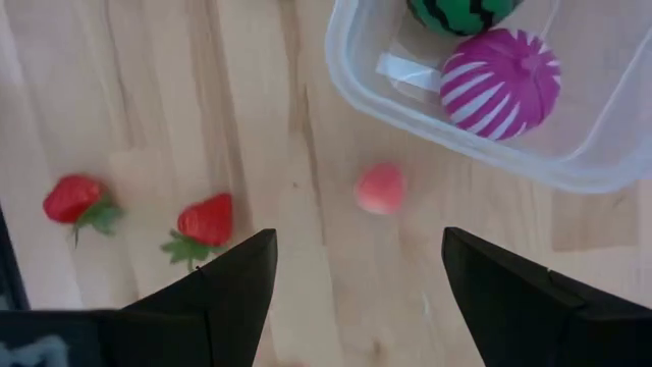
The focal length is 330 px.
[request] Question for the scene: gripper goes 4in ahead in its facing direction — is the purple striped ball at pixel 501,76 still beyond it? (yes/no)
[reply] no
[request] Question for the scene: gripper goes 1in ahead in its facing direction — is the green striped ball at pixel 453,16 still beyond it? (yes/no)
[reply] yes
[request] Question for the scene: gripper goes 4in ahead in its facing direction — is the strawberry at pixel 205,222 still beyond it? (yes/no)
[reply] no
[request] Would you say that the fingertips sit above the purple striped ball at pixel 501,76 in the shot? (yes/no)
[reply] no
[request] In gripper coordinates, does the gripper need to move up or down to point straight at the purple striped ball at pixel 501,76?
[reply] up
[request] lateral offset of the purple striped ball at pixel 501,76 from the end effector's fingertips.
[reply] right 6.9cm
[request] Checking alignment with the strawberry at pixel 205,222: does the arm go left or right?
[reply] left
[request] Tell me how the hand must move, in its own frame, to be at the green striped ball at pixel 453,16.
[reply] right 4.6cm, then up 7.5cm, then forward 6.8cm
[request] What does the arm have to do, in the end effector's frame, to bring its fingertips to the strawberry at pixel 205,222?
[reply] left 8.3cm, then down 3.4cm, then forward 8.0cm
